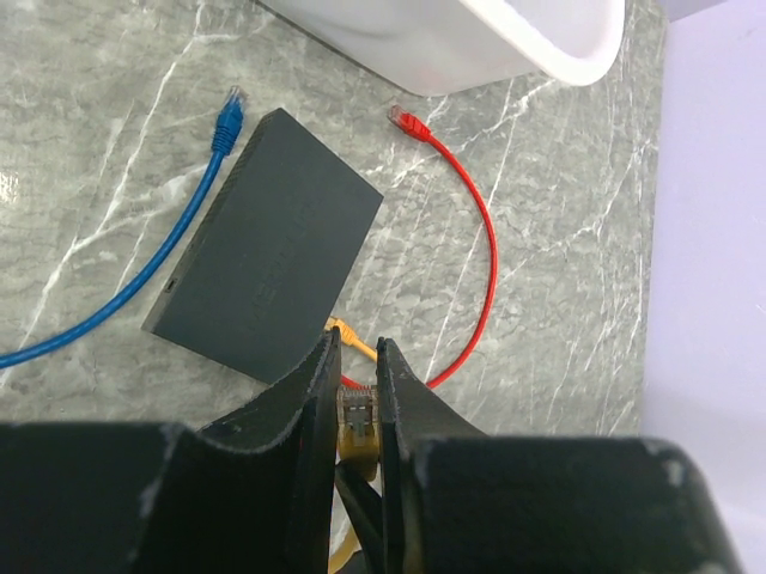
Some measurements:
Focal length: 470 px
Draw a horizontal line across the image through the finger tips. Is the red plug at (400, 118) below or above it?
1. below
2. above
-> 2.
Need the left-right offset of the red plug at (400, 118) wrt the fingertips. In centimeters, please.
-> 1.8 centimeters right.
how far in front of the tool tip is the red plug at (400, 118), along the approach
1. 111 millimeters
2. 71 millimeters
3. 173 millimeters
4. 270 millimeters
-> 4.
